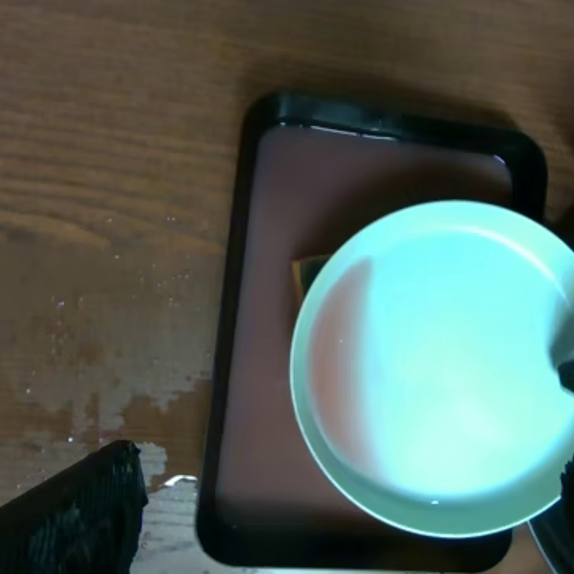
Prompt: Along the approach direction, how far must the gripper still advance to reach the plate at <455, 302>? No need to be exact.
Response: 198 mm

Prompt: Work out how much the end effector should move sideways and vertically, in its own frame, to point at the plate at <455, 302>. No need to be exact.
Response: right by 59 mm, down by 69 mm

